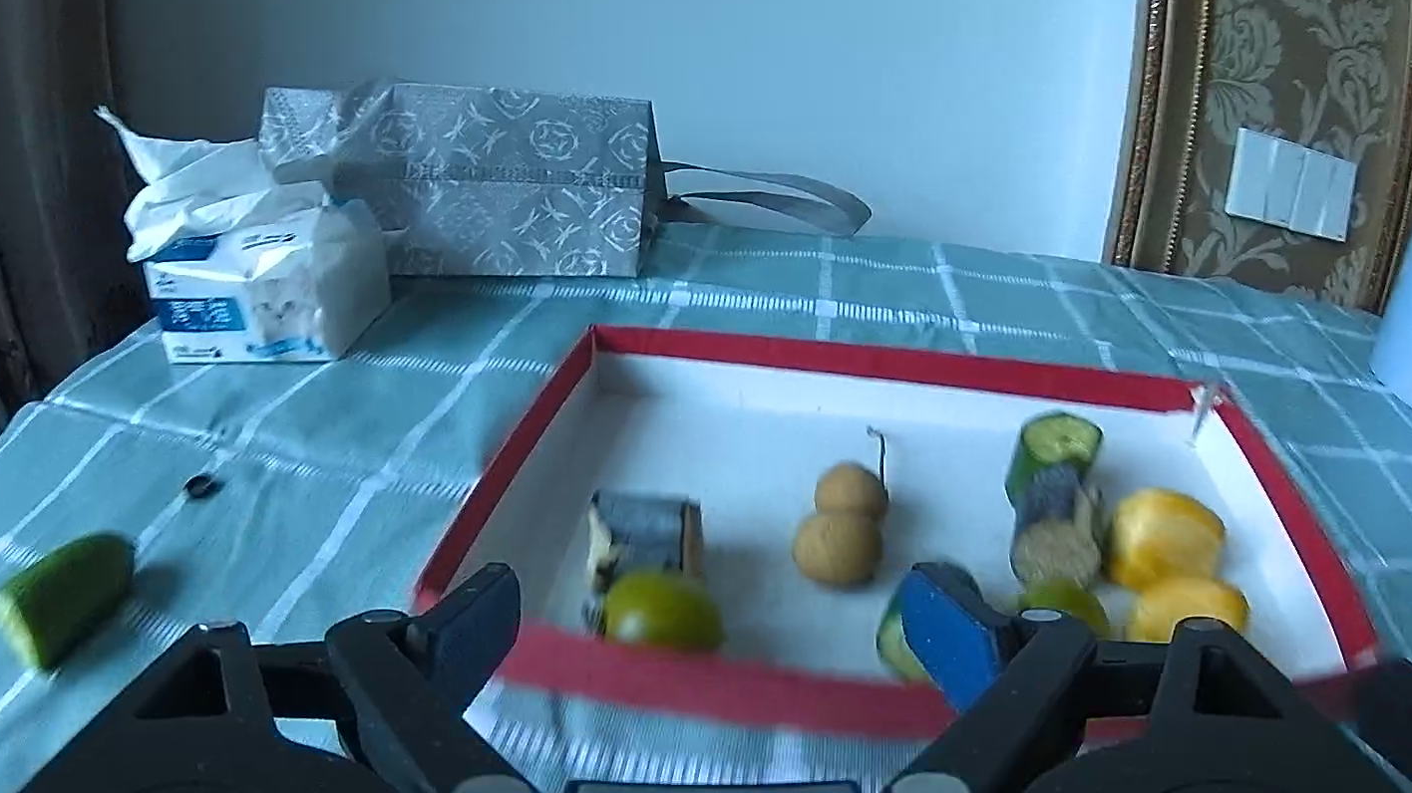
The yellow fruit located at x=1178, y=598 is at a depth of 7 inches.
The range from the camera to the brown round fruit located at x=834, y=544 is 9 inches.
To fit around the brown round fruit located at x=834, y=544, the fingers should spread 1 inch.
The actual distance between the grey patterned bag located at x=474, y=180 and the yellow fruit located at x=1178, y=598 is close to 18 inches.
